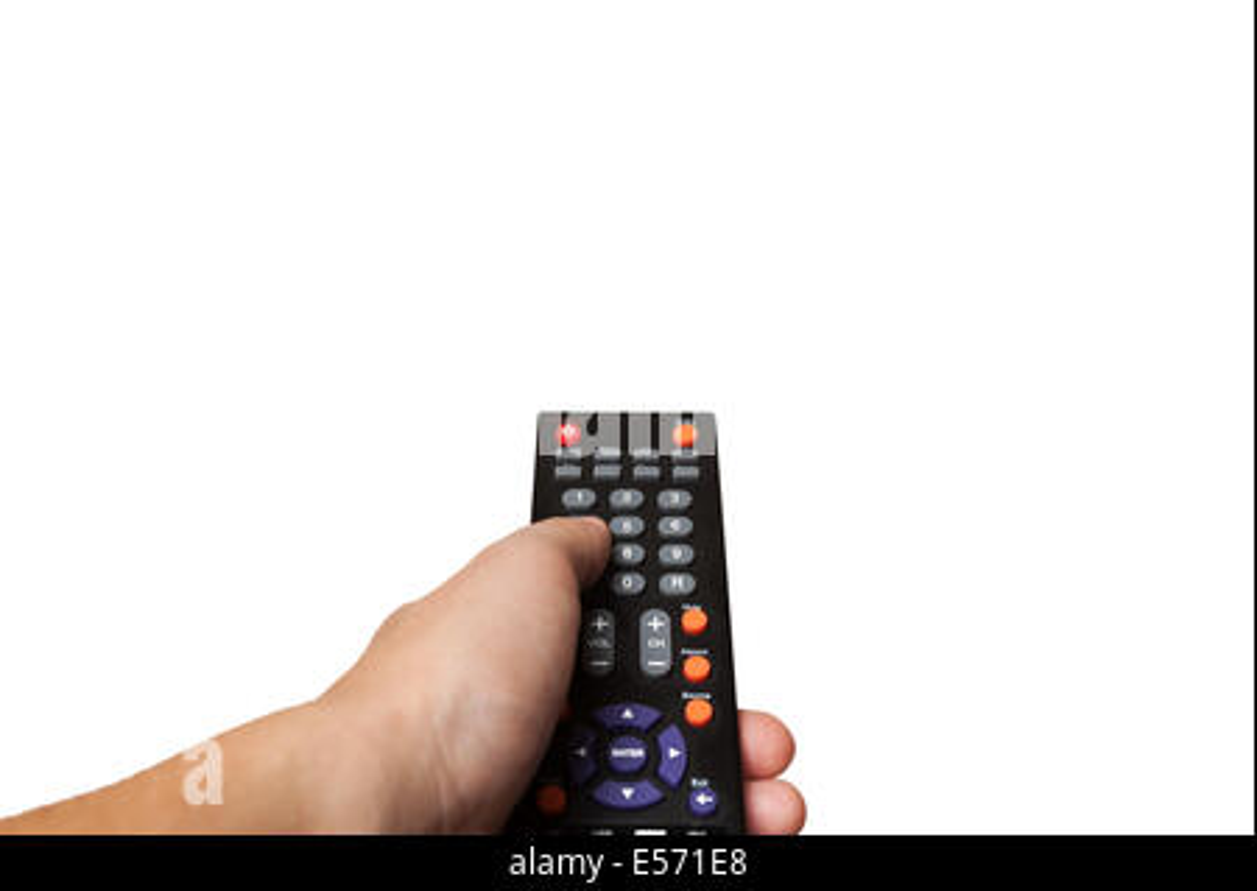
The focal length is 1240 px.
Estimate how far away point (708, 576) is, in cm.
32.9
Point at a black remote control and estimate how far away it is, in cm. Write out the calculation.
Position in the image: (641, 635)
Opposite edges: (641, 417), (646, 830)
Size in pixels = sqrt((646 - 641)^2 + (830 - 417)^2) = 413 px
Actual size: about 10.5 cm
Distance from the camera = focal length * actual size / size in pixels = 1240 * 10.5 / 413 = 31.5 cm
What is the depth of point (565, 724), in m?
0.30
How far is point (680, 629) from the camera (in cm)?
31.9
